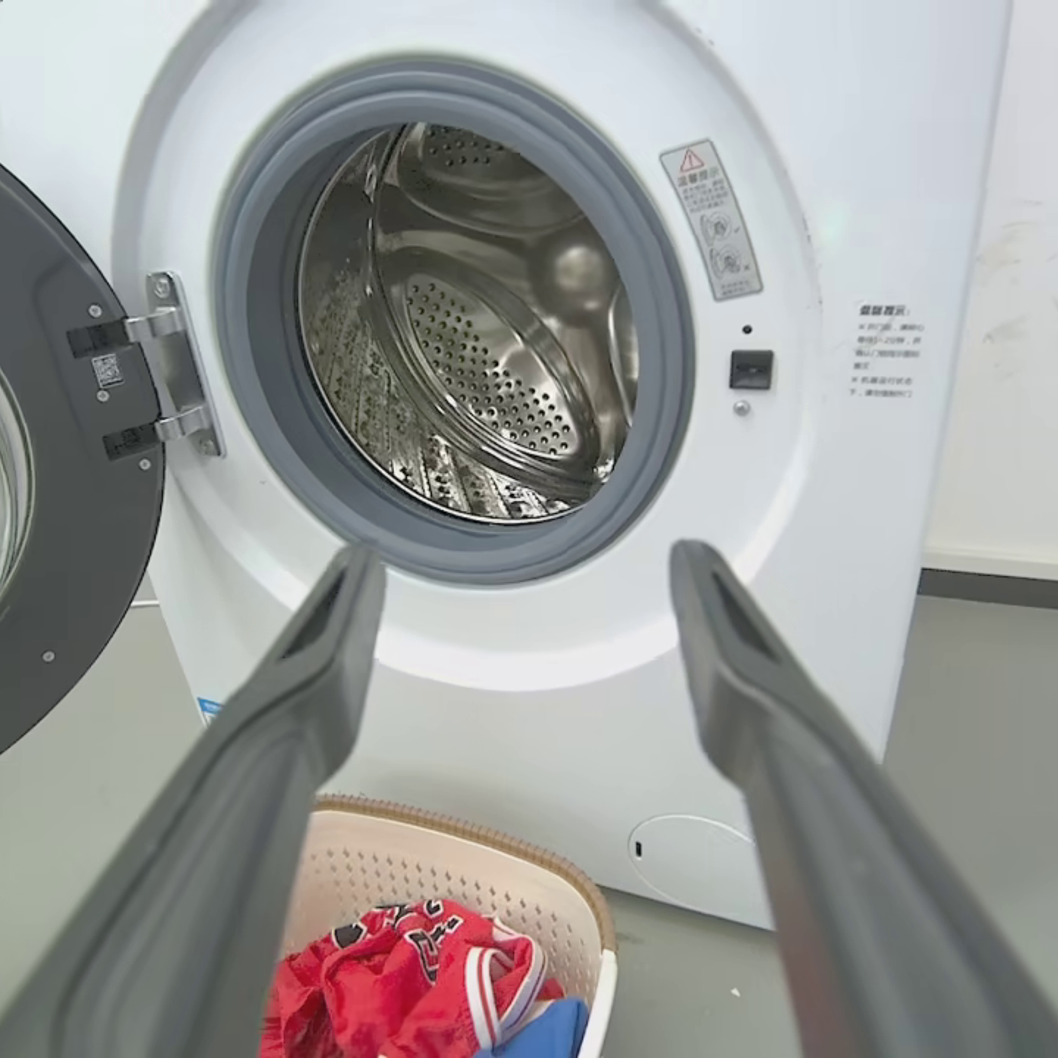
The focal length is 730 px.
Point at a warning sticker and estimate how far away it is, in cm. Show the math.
Position in the image: (692, 163)
Opposite edges: (685, 146), (744, 295)
Apparent span = sqrt((744 - 685)^2 + (295 - 146)^2) = 160 px
True span: about 8.1 cm
Depth = focal length * true span / apparent span = 730 * 8.1 / 160 = 37.0 cm
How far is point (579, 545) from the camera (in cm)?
49.3
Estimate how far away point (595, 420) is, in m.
0.864
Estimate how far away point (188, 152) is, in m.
0.474
